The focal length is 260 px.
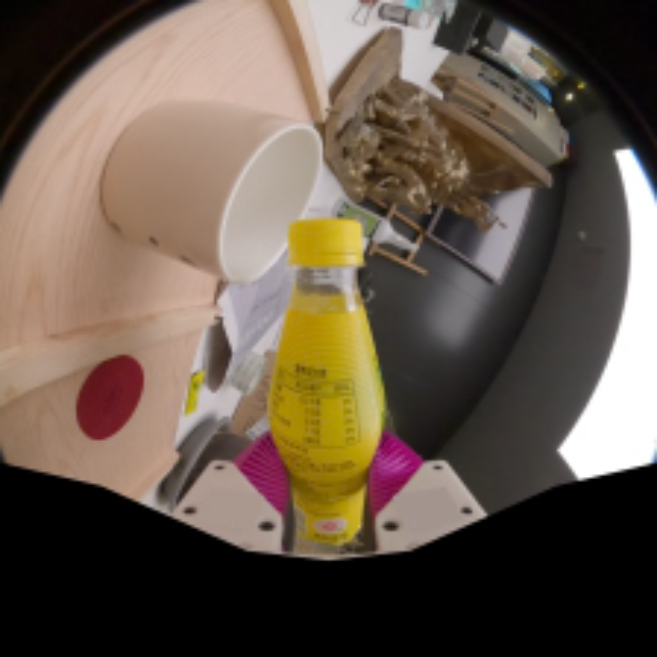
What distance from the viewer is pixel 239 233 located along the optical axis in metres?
0.136

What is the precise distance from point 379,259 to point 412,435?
6.555ft

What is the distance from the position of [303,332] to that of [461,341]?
8.768 ft

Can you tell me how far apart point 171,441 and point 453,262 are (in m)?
2.511

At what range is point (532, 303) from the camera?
2.179 metres

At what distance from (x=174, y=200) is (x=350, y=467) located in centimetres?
13.2

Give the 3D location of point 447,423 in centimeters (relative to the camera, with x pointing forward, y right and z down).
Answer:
(262.6, 138.4, 112.4)

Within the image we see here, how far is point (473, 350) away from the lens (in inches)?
94.10

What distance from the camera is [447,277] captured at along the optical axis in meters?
2.251

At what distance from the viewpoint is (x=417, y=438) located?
270.6 cm

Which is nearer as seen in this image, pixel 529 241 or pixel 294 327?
pixel 294 327

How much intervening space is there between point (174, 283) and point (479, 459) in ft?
9.461

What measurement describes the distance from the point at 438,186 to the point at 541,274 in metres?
2.748

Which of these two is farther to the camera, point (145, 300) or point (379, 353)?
point (379, 353)

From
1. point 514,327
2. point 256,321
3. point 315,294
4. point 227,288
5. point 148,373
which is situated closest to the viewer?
point 315,294

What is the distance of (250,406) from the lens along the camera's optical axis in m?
0.706

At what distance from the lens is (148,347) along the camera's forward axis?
0.188 metres

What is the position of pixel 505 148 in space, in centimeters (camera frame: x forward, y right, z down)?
(28.5, 32.5, -33.0)

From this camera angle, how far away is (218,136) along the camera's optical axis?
0.064 m

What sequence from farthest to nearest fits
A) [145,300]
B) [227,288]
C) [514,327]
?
1. [514,327]
2. [227,288]
3. [145,300]

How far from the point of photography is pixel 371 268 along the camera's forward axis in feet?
7.611

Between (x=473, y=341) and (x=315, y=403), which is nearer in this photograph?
(x=315, y=403)

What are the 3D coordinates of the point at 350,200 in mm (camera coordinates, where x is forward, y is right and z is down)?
(715, 66, -387)
